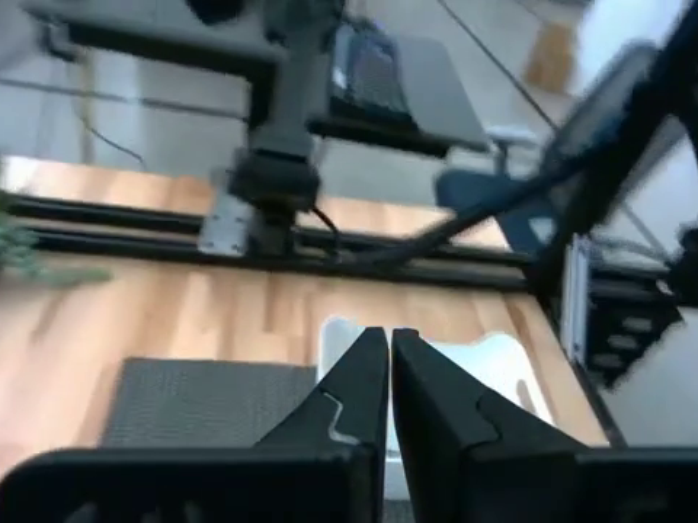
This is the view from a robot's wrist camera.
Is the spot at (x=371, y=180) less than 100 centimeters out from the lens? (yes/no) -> no
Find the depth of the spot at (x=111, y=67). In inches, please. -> 112.3 inches
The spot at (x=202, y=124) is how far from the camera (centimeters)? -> 256.3 centimeters
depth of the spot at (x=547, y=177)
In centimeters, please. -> 51.4 centimeters
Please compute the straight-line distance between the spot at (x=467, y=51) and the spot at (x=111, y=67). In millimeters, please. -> 2787 millimeters
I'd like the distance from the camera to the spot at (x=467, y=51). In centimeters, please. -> 401.5 centimeters
